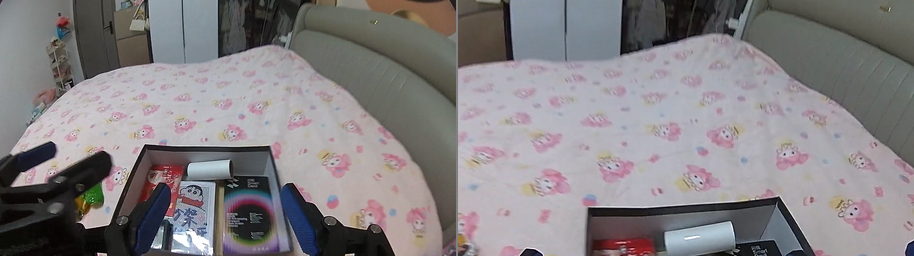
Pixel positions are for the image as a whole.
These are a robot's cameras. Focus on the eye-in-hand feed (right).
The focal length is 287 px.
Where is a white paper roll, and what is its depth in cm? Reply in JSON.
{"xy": [700, 237], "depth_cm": 39.8}
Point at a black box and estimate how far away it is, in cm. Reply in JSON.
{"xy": [686, 209], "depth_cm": 40.6}
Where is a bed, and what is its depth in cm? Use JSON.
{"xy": [643, 127], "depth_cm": 76.5}
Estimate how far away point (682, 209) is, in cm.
40.4
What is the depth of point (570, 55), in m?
1.83
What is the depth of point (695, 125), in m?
0.78
